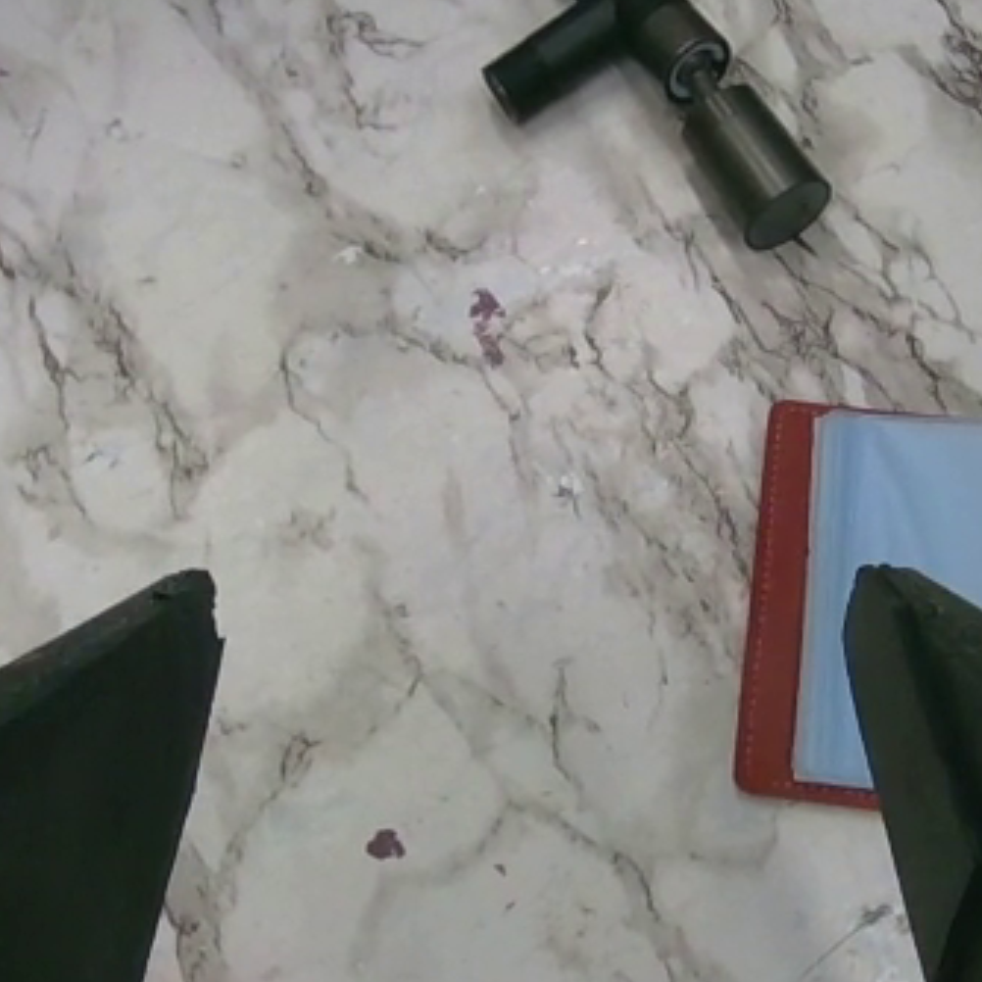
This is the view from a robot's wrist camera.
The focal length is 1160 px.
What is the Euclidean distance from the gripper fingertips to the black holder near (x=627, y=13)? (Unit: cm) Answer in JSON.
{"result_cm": 24.1}
